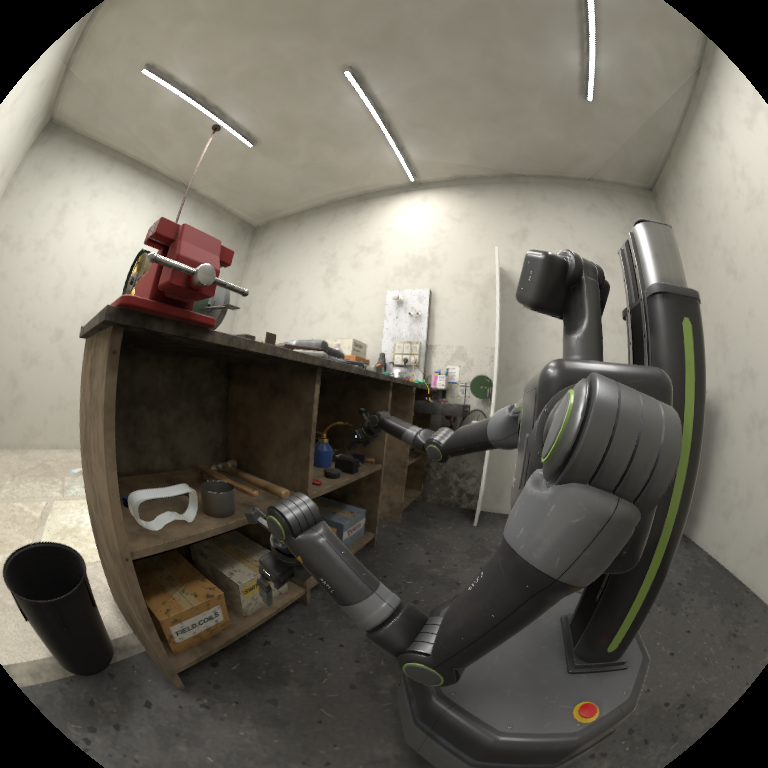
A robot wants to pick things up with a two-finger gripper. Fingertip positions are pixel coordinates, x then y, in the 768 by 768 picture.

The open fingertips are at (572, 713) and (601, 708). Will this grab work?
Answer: Yes

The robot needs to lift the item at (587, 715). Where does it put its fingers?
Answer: [[573, 713], [600, 708]]

